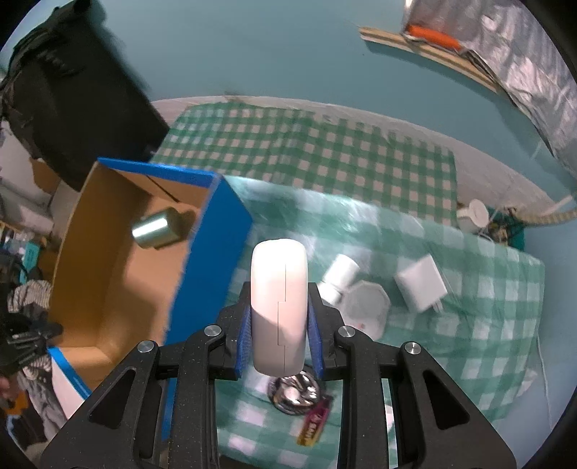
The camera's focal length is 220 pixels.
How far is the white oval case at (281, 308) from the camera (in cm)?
9.4
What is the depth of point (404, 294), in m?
0.215
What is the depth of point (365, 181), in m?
0.640
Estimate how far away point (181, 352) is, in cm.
6.6
